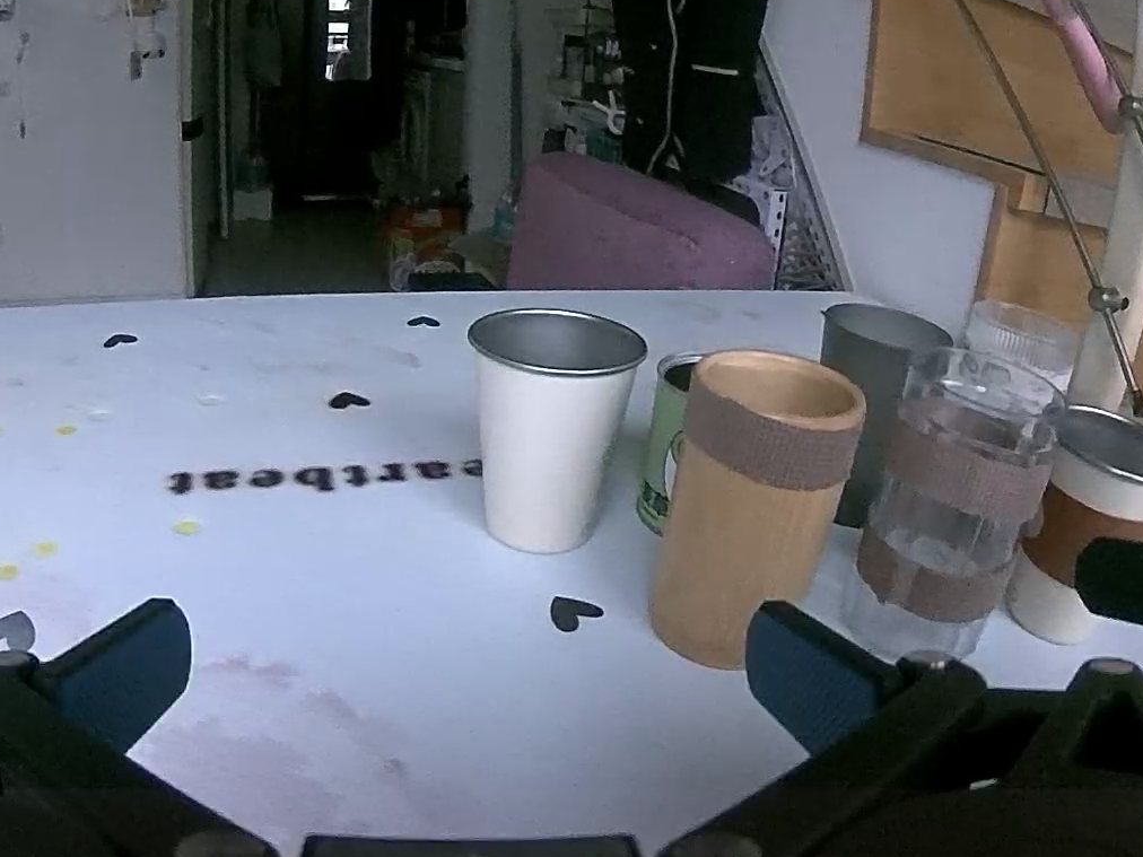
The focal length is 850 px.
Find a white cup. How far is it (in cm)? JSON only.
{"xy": [555, 374], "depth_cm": 34.8}
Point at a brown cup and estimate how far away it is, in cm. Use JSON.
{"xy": [774, 425], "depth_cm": 27.9}
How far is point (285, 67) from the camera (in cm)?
416.5
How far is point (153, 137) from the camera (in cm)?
259.1
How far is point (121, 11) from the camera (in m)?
2.389
